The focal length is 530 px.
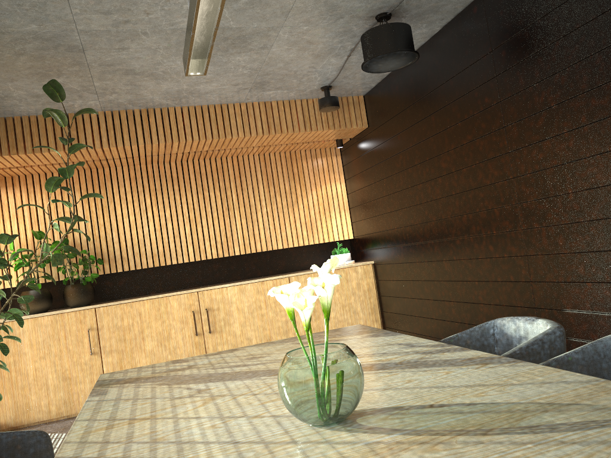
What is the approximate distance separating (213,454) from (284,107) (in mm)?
5638

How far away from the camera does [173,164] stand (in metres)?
7.43

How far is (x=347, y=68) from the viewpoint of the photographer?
595cm

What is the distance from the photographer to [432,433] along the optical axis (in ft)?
5.03

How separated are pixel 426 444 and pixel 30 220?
6.71 m

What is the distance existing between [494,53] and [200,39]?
8.49ft

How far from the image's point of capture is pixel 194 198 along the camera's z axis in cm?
747

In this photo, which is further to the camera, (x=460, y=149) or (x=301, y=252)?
(x=301, y=252)

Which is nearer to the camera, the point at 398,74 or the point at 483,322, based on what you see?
the point at 483,322

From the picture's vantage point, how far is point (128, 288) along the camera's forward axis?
731cm

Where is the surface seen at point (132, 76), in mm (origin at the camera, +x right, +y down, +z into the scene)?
(-1716, -1509, 5238)

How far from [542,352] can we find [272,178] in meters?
5.54

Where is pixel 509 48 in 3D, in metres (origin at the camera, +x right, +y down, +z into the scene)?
(1.66, -1.46, 4.29)

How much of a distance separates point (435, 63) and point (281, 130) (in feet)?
7.23

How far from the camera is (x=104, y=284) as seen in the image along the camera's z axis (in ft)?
23.7

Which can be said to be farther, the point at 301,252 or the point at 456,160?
the point at 301,252

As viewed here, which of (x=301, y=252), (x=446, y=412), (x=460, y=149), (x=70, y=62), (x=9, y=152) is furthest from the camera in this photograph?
(x=301, y=252)

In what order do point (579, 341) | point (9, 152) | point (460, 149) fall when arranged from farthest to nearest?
point (9, 152) → point (460, 149) → point (579, 341)

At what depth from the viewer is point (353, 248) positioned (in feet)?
26.8

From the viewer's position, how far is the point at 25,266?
652 cm

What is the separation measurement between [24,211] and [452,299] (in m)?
5.44

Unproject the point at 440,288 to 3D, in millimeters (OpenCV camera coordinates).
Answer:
(1487, 660, 5820)

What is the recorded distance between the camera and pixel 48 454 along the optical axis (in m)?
2.60
